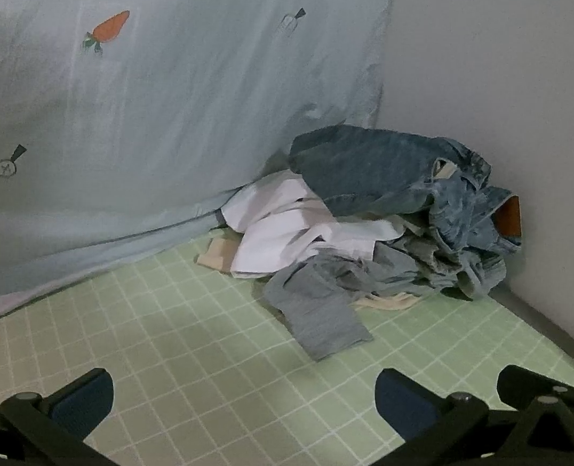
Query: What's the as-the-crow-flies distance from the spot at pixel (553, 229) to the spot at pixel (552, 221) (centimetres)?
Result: 1.4cm.
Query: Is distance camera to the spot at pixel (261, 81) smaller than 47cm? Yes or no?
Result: No.
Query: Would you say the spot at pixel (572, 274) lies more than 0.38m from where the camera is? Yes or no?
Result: Yes.
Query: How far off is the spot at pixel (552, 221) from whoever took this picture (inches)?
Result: 22.0in.
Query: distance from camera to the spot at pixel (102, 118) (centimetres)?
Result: 47.6cm.
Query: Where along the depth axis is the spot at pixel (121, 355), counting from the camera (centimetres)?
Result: 45.5cm.
